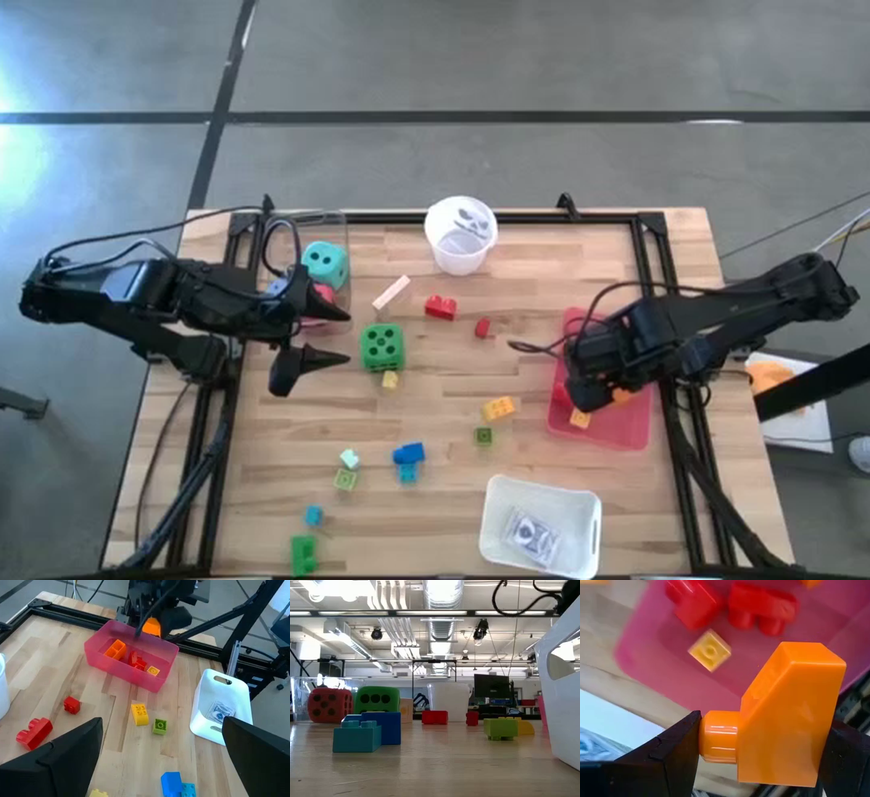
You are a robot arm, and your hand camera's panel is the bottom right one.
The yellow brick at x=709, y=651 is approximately 0.034 metres in width.
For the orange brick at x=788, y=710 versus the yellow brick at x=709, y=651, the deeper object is the yellow brick.
